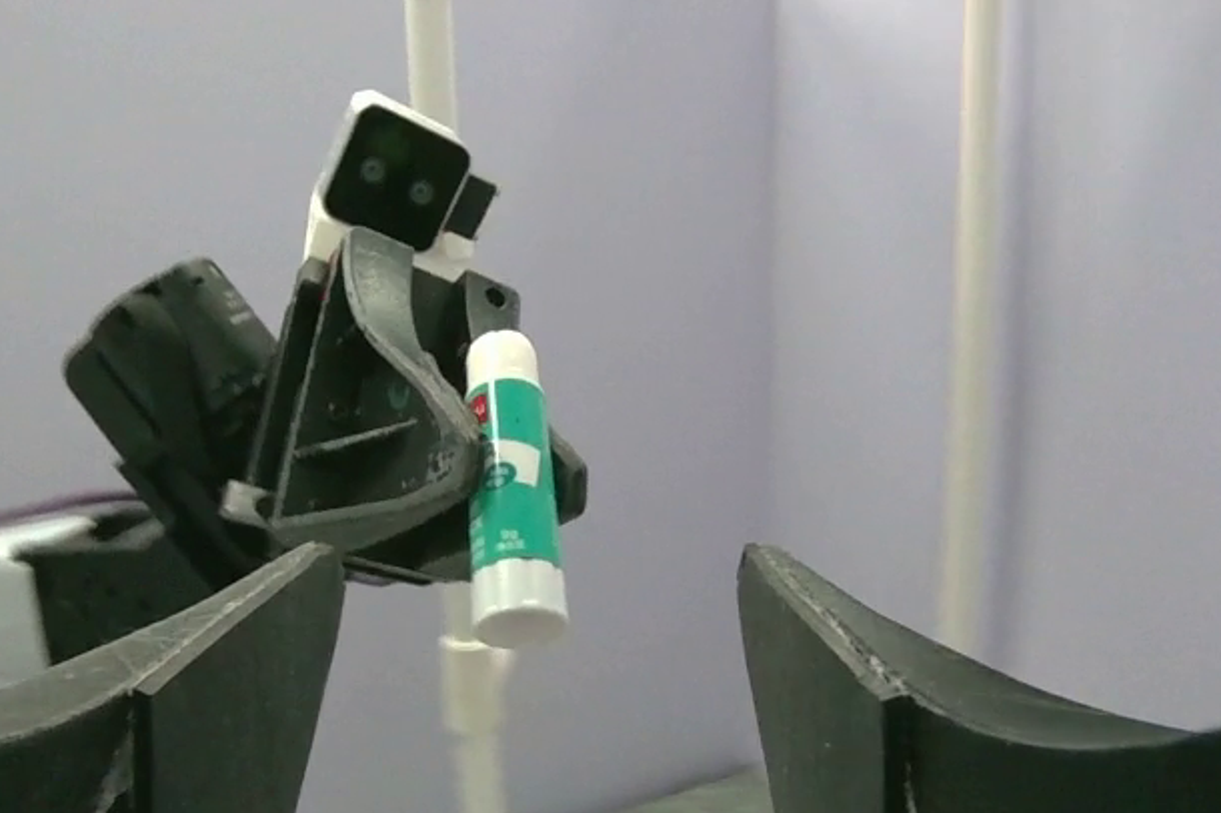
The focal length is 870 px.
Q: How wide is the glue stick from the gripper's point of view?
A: 0.016 m
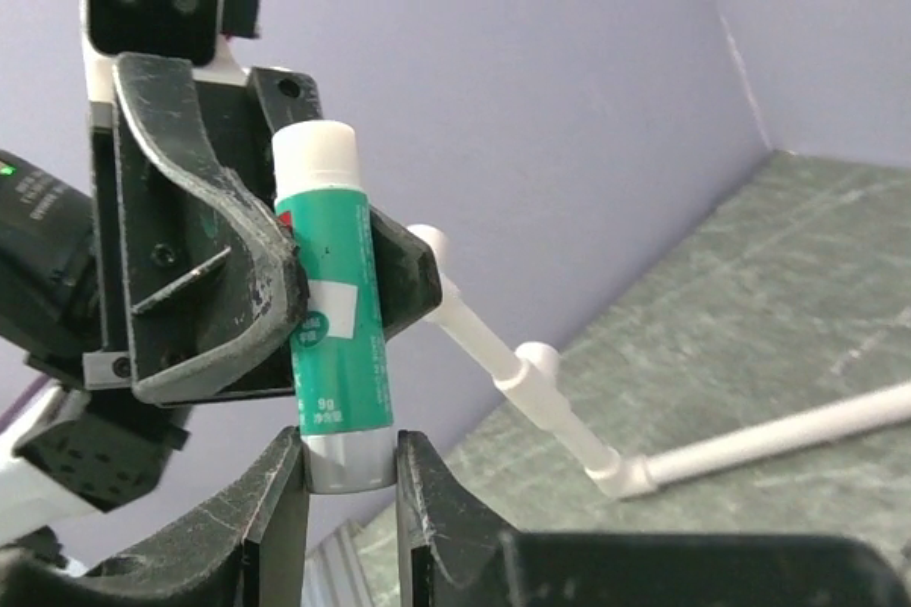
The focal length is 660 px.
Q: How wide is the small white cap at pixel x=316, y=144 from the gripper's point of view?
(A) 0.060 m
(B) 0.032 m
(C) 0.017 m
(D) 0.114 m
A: (C)
